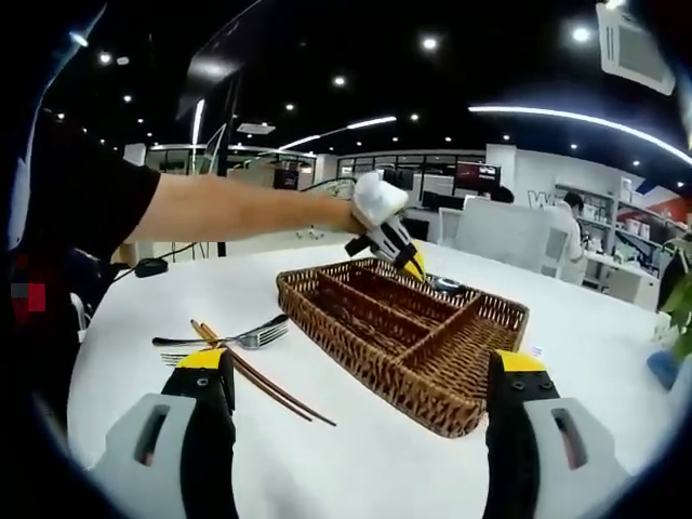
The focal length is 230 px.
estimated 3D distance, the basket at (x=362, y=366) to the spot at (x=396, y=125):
5.42 m
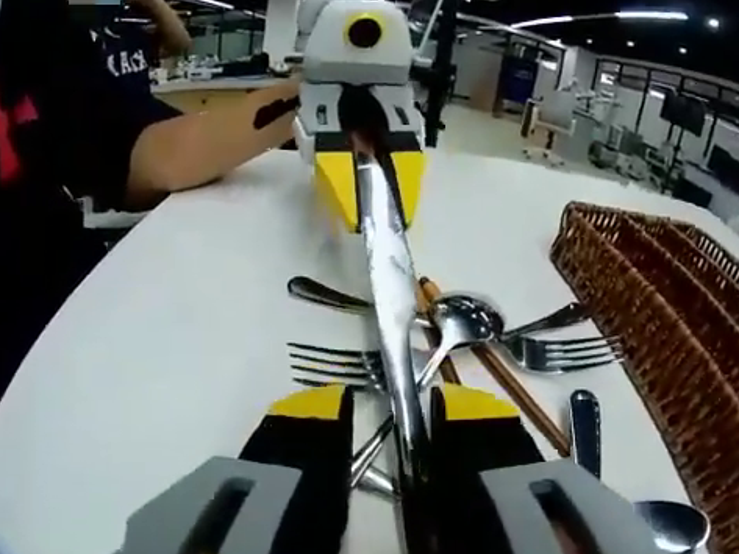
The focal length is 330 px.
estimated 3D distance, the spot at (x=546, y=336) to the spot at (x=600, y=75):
6.48 m
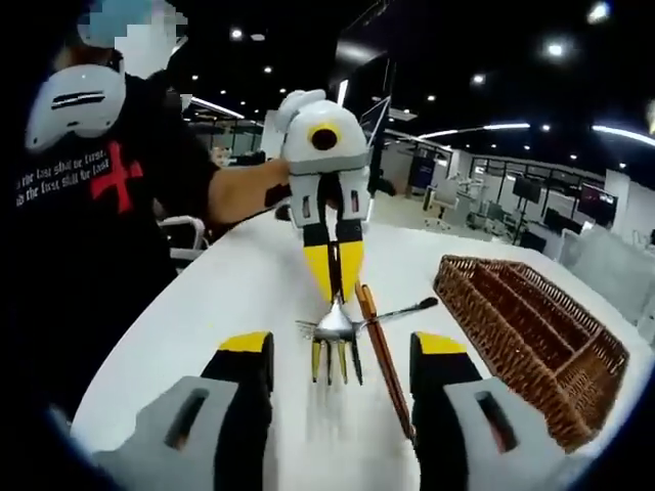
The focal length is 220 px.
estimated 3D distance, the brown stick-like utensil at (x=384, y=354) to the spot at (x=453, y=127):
5.70 m
